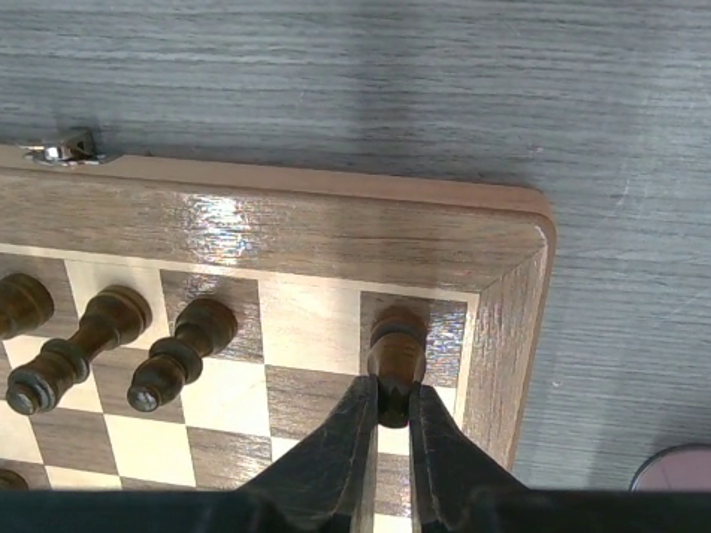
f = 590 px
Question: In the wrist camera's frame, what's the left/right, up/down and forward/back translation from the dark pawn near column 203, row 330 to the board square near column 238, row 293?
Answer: Right 0.3 inches, up 0.4 inches, forward 0.3 inches

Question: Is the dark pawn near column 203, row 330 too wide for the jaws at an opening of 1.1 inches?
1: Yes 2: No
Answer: 2

